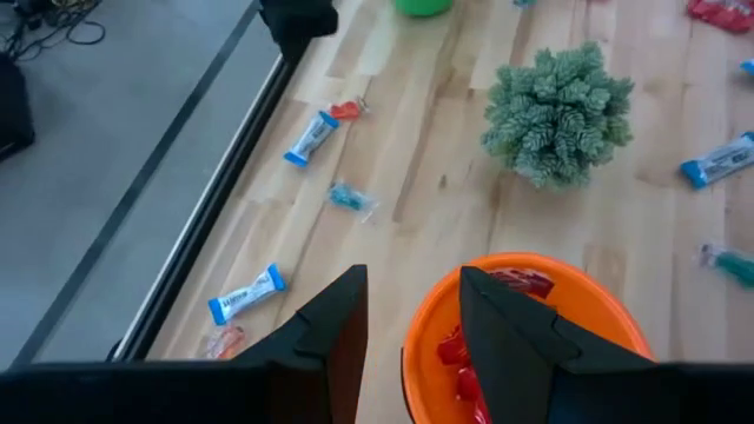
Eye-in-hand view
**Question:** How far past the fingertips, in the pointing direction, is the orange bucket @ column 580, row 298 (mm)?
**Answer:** The orange bucket @ column 580, row 298 is 157 mm ahead.

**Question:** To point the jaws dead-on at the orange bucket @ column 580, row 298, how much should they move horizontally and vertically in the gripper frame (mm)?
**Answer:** It's 143 mm to the right and 105 mm down in the gripper's frame.

